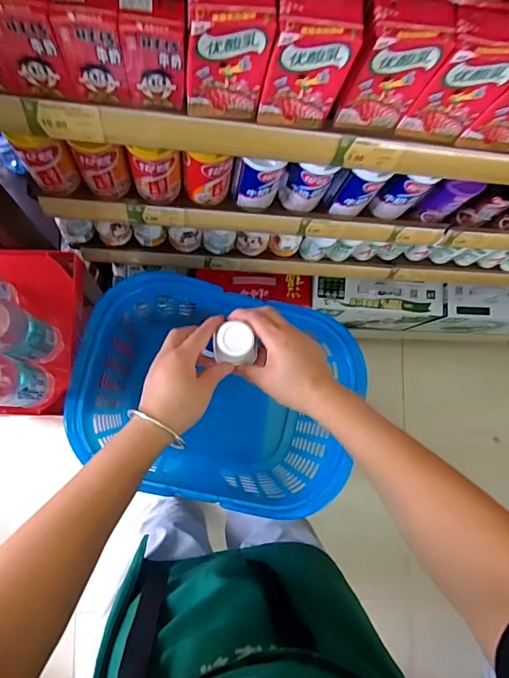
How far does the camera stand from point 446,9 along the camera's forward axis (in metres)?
0.362

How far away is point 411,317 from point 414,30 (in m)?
0.834

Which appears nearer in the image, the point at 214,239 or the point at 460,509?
the point at 460,509

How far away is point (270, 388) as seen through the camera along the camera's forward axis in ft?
1.498

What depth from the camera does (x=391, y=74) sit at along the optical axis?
1.287 ft

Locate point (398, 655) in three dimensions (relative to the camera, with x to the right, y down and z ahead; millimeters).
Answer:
(320, 705, 942)

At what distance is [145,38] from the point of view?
1.170 ft

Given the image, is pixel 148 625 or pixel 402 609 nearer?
pixel 148 625

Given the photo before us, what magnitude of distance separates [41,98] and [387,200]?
430mm

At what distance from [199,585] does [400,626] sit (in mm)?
670

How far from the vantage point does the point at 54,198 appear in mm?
611

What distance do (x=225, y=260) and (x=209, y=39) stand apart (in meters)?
0.507

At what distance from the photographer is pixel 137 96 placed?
0.416 meters

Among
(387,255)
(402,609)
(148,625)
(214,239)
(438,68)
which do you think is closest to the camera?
(438,68)

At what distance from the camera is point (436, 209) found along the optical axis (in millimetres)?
635

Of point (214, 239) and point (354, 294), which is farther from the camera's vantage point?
point (354, 294)

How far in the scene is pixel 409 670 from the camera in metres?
0.924

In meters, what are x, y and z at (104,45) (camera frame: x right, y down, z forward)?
(-0.120, -0.232, 0.362)

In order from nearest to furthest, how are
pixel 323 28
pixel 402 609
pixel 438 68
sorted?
pixel 323 28 → pixel 438 68 → pixel 402 609

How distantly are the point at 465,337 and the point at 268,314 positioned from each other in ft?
3.928

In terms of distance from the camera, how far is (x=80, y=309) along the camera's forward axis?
2.199 feet

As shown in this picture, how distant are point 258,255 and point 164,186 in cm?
29.5

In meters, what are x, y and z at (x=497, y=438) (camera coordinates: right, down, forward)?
(0.823, 0.339, 1.484)
